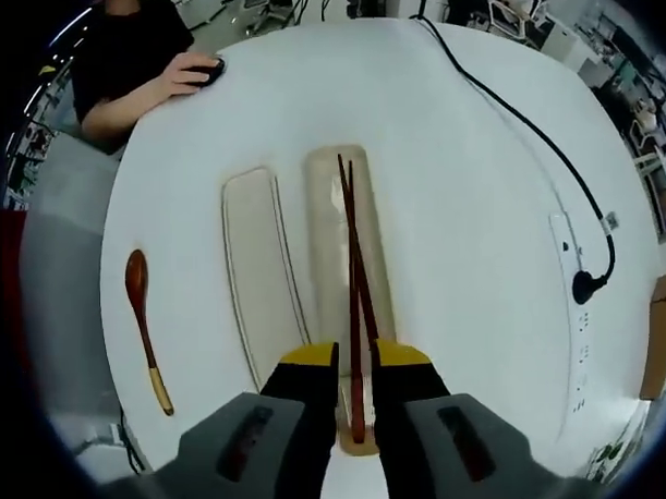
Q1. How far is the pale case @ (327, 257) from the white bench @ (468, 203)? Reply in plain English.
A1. It comes to 130 millimetres.

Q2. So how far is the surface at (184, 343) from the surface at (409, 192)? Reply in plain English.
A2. The distance is about 244 millimetres.

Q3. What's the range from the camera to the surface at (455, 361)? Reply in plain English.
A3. Its depth is about 147 millimetres.

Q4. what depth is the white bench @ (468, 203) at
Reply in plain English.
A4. Approximately 173 millimetres.

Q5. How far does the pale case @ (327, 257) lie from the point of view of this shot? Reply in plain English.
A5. Around 171 millimetres.

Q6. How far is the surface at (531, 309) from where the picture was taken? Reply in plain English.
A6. Approximately 145 millimetres.

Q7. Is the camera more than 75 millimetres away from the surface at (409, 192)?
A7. yep

